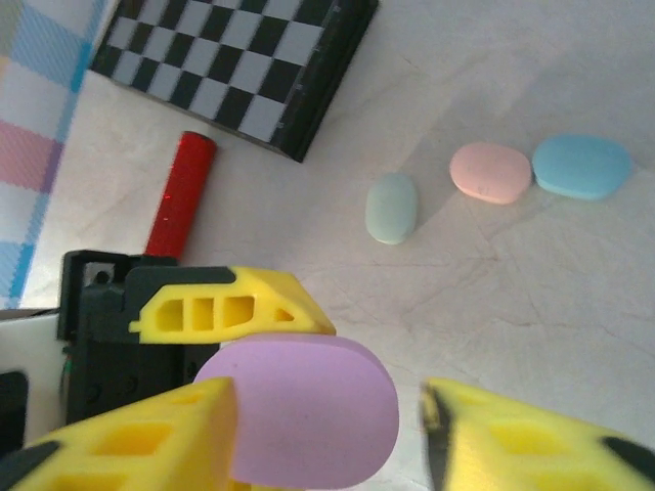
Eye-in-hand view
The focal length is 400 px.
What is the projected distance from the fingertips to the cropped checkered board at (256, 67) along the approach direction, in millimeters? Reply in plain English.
To be level with the cropped checkered board at (256, 67), the gripper must still advance 374 millimeters.

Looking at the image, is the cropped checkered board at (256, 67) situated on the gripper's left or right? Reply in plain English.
Relative to my fingers, the cropped checkered board at (256, 67) is on my left.

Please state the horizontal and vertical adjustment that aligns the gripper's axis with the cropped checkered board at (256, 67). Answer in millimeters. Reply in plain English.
The in-plane displacement from the gripper axis to the cropped checkered board at (256, 67) amounts to 70 millimeters to the left and 57 millimeters up.

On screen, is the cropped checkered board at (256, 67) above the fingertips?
Yes.

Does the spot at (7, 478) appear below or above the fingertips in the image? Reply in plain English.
The spot at (7, 478) appears below the fingertips in the image.

